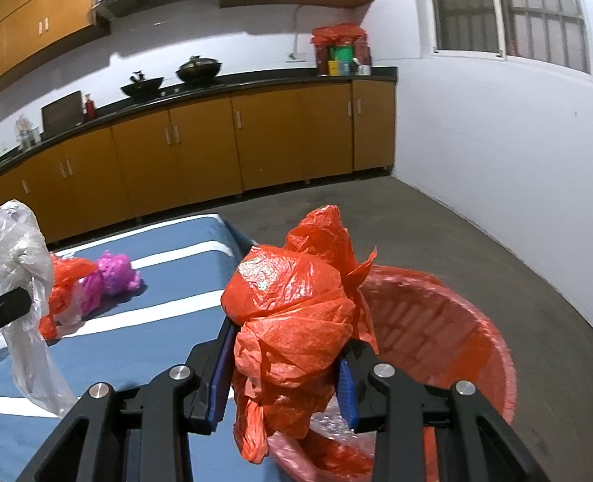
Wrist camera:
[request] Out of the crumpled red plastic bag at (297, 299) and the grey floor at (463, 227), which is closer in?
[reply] the crumpled red plastic bag
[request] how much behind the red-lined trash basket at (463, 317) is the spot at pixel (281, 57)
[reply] 5.2 ft
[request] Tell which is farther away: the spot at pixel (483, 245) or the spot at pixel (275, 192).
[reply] the spot at pixel (275, 192)
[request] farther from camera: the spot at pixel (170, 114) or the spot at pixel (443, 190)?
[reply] the spot at pixel (443, 190)
